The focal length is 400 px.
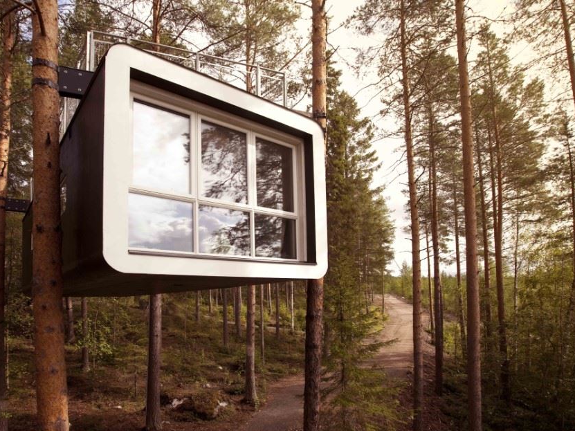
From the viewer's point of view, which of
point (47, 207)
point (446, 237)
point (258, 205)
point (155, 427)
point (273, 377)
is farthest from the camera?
point (446, 237)

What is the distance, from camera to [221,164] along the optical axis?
450 centimetres

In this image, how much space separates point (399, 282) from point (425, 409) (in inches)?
1773

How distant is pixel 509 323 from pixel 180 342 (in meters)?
13.7

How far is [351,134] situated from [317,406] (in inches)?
507

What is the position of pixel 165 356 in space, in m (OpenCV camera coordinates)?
(-4.65, 5.39, 15.38)

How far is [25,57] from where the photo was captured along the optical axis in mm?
10429

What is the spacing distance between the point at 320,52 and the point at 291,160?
9.88ft

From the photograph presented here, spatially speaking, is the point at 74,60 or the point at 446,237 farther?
the point at 446,237

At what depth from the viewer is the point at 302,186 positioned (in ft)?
17.8

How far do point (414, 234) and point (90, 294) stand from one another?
830 cm

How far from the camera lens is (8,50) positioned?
8.73 m

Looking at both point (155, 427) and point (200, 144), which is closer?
point (200, 144)

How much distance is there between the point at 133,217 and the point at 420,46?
9980mm

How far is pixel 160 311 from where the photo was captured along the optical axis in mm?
10094

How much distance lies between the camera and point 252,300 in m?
13.0

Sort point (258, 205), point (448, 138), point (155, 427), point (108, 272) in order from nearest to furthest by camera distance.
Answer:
point (108, 272), point (258, 205), point (155, 427), point (448, 138)

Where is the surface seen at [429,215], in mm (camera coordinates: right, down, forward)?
(5382, -1, 15281)

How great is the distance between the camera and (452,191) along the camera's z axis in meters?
18.9

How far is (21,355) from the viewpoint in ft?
44.8

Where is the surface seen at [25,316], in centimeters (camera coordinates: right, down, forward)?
(-727, 281, 1120)

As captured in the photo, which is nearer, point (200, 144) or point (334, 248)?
point (200, 144)

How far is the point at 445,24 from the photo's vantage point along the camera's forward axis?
9336 mm
